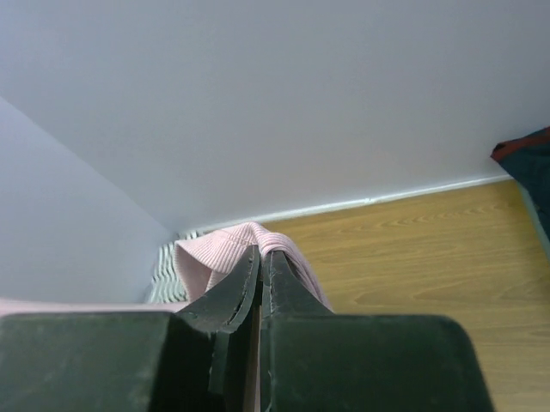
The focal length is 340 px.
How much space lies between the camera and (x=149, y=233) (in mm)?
979

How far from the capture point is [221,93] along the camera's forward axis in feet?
2.15

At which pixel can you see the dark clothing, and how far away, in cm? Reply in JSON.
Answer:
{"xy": [532, 158], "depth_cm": 57.1}

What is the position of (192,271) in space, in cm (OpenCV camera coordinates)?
(-4.4, 3.3, 17.6)

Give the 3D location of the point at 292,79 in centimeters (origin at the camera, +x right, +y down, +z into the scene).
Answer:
(2.8, -22.9, 60.0)

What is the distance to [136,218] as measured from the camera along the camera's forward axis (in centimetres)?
94.6

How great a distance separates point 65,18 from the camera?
59.1cm

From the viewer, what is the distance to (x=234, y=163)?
807 mm

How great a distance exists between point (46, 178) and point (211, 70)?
1.509ft

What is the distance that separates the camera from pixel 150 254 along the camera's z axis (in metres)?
0.97

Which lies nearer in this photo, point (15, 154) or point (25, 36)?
point (25, 36)

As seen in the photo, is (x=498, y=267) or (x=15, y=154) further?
(x=15, y=154)

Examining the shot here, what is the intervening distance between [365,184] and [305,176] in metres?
0.14

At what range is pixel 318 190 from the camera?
2.687 feet

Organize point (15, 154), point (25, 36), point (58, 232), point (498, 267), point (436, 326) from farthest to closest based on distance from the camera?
1. point (58, 232)
2. point (15, 154)
3. point (25, 36)
4. point (498, 267)
5. point (436, 326)

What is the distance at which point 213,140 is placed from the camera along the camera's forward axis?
75.7 cm

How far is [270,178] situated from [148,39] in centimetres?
38.7

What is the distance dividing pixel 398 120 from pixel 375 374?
0.66 m
